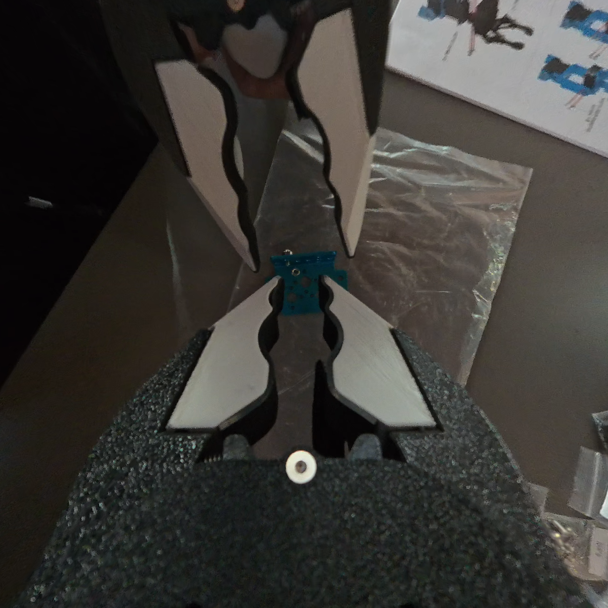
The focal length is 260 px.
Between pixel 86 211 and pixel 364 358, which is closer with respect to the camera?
pixel 364 358

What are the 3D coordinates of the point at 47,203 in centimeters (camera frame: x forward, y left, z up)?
(16.8, 16.9, 6.6)

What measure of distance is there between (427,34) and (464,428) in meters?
0.257

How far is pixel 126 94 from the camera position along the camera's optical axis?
18.1 cm

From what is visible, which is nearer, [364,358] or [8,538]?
[364,358]

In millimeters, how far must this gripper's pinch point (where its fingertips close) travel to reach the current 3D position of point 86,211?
169

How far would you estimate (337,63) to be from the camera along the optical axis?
0.098 m

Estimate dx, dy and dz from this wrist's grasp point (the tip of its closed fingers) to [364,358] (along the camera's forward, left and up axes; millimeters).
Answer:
(-71, -20, -33)

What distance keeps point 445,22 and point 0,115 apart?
0.939ft

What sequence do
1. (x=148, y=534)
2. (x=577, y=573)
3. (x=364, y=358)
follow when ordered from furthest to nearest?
1. (x=577, y=573)
2. (x=364, y=358)
3. (x=148, y=534)

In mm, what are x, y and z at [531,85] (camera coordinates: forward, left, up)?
(179, -159, 153)

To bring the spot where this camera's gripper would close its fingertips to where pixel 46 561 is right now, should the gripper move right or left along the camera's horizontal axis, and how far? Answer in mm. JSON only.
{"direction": "left", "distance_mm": 43}

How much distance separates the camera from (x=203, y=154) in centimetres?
11.7

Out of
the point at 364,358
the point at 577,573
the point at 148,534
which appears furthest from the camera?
the point at 577,573

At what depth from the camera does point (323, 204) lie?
0.182 meters

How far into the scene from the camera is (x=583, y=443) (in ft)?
0.573

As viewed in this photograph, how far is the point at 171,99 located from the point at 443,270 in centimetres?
18.0

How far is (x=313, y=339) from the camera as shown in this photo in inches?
7.11

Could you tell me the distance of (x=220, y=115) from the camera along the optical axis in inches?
4.23

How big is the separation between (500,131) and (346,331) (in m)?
0.199

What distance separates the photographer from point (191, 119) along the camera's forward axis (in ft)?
0.356

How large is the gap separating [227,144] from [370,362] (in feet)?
0.384

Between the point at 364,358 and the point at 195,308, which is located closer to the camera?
the point at 364,358

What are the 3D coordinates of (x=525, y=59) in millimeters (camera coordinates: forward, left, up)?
(179, -155, 172)

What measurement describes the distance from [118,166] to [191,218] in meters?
0.066

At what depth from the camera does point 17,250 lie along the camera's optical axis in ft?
0.530

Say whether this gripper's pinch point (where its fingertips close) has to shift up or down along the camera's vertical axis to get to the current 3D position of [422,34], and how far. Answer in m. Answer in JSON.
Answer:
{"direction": "up", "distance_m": 0.176}
